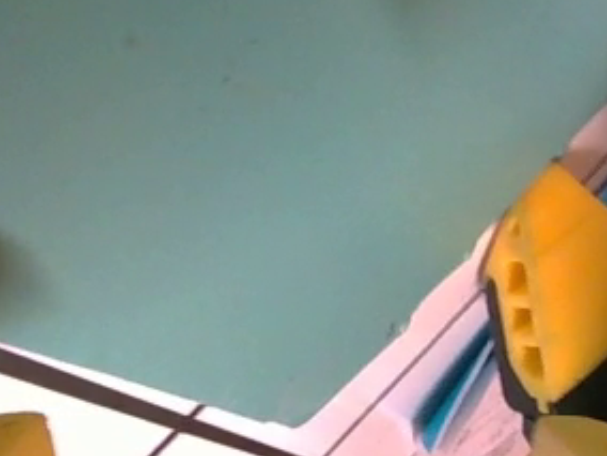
The distance between the camera and the spot at pixel (266, 260) comes out to 15.7 cm.
The estimated depth of the spot at pixel (122, 377) from the camera is 15.2 cm.
The distance from the camera to the spot at pixel (71, 183) is 10.7 cm.
